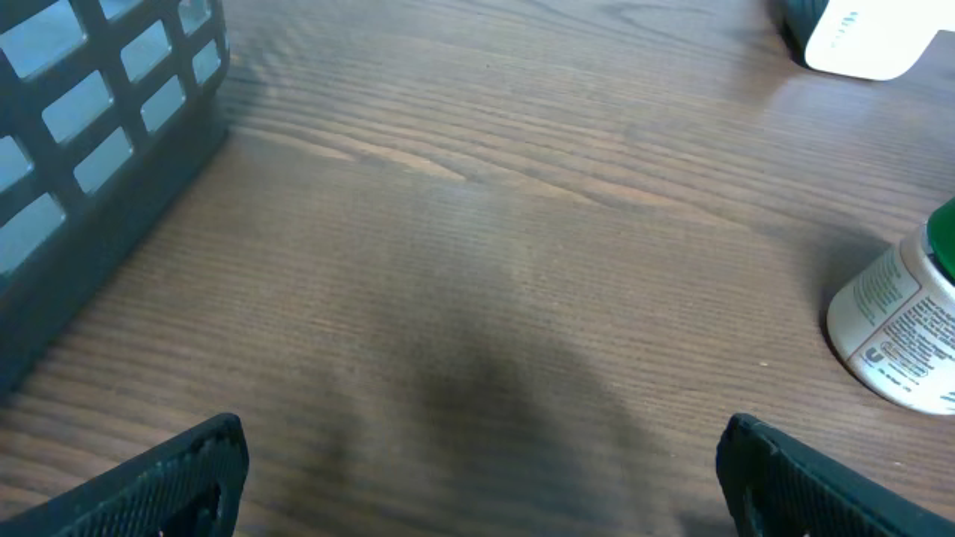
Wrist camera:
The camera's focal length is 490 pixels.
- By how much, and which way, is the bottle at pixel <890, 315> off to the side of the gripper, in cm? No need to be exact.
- Right 16 cm.
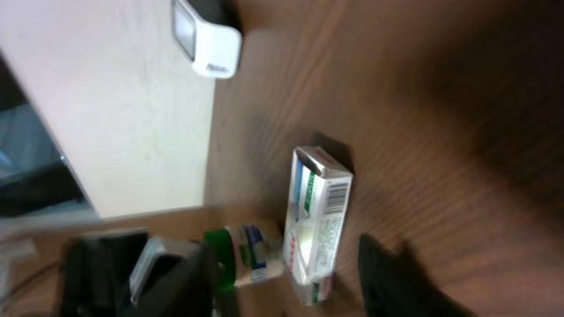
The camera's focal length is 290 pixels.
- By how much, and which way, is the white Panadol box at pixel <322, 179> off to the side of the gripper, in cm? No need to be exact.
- Right 3 cm.
